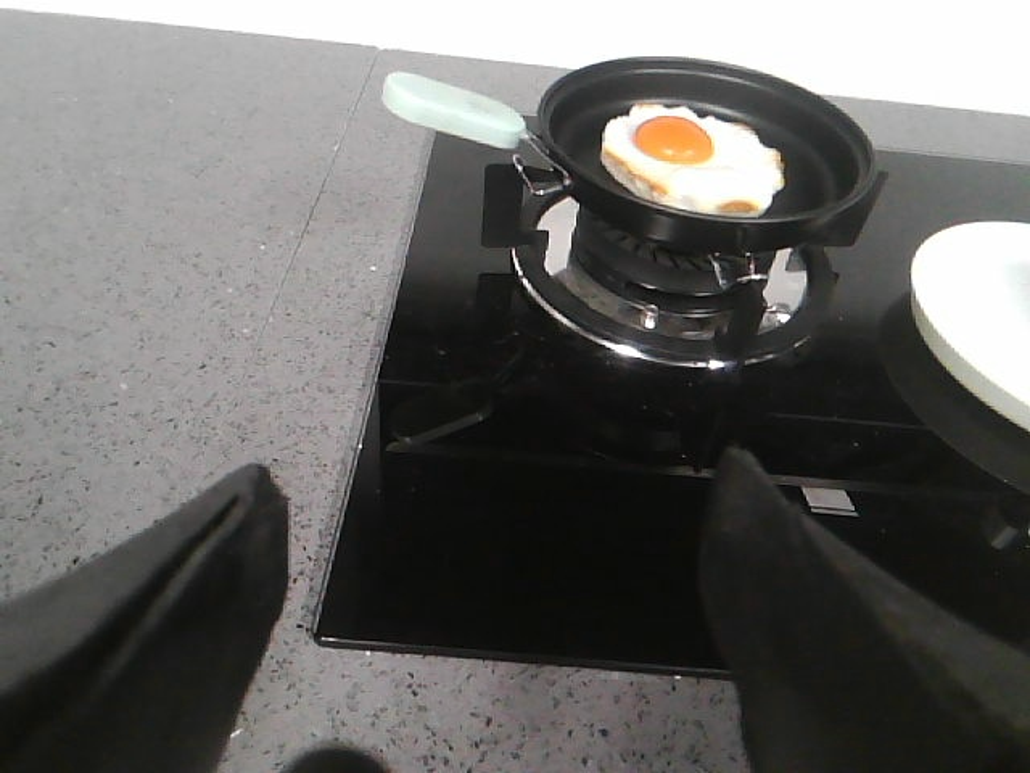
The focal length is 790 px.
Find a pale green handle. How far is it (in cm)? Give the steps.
Pixel: (438, 105)
Edges: (384, 89), (525, 133)
Apparent span = sqrt((525 - 384)^2 + (133 - 89)^2) = 148 px
True span: about 6.3 cm
Distance = focal length * true span / apparent span = 790 * 6.3 / 148 = 33.6 cm
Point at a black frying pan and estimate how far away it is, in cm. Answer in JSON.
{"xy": [816, 161], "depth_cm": 41.2}
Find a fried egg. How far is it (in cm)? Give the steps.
Pixel: (681, 160)
Edges: (602, 136), (782, 185)
Apparent span = sqrt((782 - 602)^2 + (185 - 136)^2) = 187 px
True span: about 9.3 cm
Distance = focal length * true span / apparent span = 790 * 9.3 / 187 = 39.3 cm
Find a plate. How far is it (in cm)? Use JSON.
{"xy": [971, 269], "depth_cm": 45.2}
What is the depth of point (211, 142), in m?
0.52
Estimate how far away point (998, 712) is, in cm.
6.4
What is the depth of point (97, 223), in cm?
44.2
